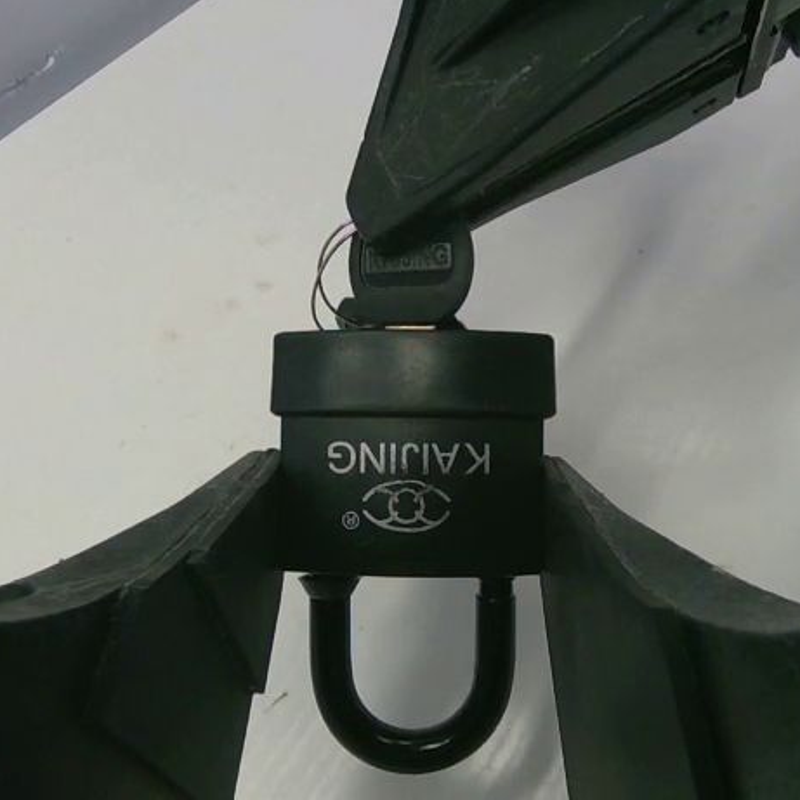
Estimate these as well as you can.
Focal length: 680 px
would the black padlock be more than 4 centimetres across

yes

